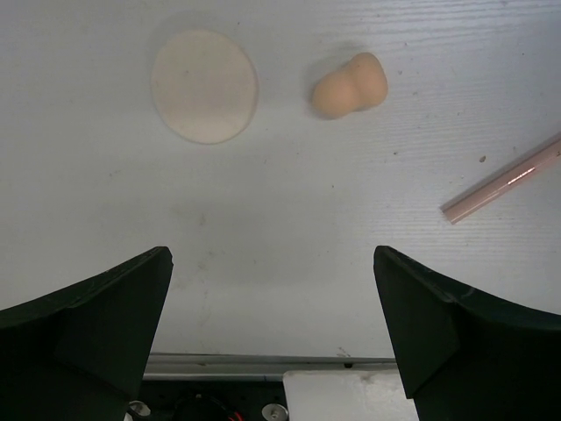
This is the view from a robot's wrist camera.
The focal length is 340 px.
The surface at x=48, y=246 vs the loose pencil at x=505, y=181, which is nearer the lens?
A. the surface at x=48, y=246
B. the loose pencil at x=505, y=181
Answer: B.
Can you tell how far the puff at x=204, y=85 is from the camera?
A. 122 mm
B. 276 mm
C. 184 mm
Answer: B.
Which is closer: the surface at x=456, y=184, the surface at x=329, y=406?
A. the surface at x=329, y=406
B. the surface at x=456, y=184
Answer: B.
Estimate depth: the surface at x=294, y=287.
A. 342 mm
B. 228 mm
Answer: A.
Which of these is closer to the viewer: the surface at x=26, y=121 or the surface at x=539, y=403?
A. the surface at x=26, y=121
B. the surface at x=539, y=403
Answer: B.
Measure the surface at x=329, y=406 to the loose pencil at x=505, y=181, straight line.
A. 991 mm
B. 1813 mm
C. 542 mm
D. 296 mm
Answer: D.
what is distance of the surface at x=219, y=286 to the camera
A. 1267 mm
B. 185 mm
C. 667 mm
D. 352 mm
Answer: D.
